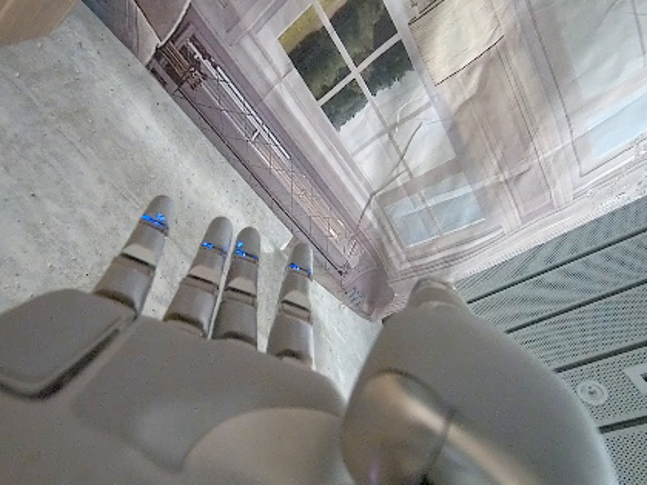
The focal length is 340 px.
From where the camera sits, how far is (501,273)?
1645 mm

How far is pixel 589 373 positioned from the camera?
1253 mm

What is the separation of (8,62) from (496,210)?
84.6 centimetres

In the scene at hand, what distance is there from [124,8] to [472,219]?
0.730 m

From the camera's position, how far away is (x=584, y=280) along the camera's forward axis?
4.768ft

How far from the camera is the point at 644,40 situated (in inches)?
22.62

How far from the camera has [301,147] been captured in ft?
2.320

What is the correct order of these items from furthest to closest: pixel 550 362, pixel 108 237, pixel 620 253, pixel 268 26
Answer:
1. pixel 620 253
2. pixel 550 362
3. pixel 268 26
4. pixel 108 237

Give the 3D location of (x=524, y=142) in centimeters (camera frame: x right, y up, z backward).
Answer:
(34.7, 16.1, -66.8)

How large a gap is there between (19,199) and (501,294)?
1661mm

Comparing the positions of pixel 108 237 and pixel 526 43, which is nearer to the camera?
pixel 108 237

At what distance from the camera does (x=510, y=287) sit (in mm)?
1574

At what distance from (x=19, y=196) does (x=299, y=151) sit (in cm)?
48.0

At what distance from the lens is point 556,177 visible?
0.705 meters

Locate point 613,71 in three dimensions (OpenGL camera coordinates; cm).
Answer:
(43.2, 23.7, -59.8)

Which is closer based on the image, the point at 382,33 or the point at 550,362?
the point at 382,33

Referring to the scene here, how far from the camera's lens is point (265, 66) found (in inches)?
24.34

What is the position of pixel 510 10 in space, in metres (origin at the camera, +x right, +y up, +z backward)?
(0.278, 0.326, -0.584)

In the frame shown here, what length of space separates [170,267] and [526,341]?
4.501 ft

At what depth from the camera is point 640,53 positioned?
583 millimetres

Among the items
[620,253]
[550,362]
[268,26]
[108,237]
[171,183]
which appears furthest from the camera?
[620,253]

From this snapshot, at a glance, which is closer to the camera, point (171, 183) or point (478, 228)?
point (171, 183)

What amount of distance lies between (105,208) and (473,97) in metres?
0.632
